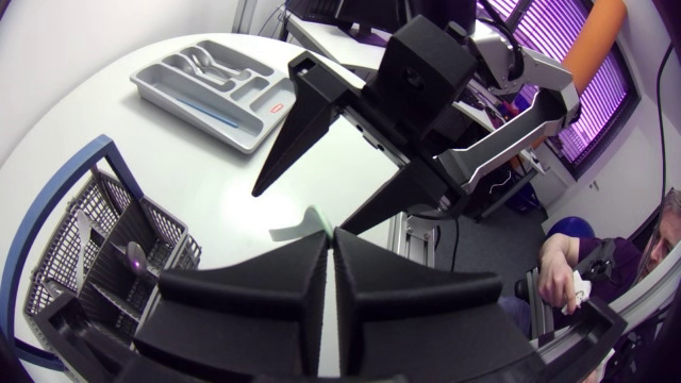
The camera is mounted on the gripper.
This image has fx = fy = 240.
Need to know the nearer one: point (512, 117) or point (429, 115).
Point (429, 115) is the nearer one.

Is the camera closer to point (255, 46) than to point (474, 138)?
Yes.

Tell me the distance from the viewpoint to point (232, 103). Measure in cm.
Around 44.2cm.

Where along the depth axis is point (533, 222), counting from the camera? Measure in cm.
About 217.3cm from the camera.

